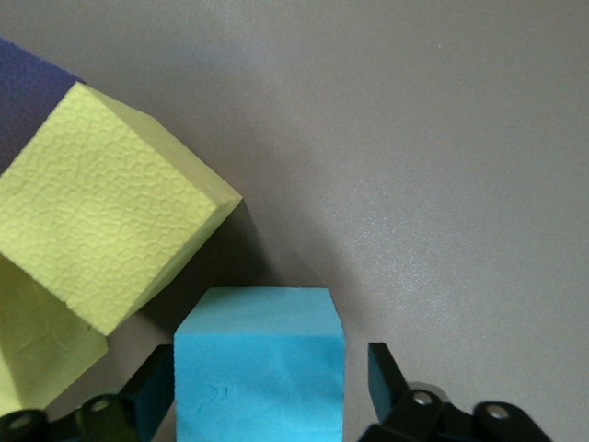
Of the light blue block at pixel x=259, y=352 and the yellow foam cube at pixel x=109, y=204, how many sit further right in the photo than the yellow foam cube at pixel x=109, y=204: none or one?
one
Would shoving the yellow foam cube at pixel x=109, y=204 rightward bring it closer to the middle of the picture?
yes
